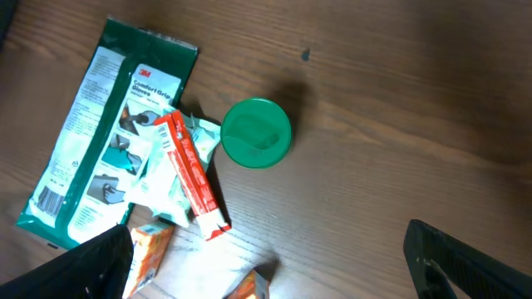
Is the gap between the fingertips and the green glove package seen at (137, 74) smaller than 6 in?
no
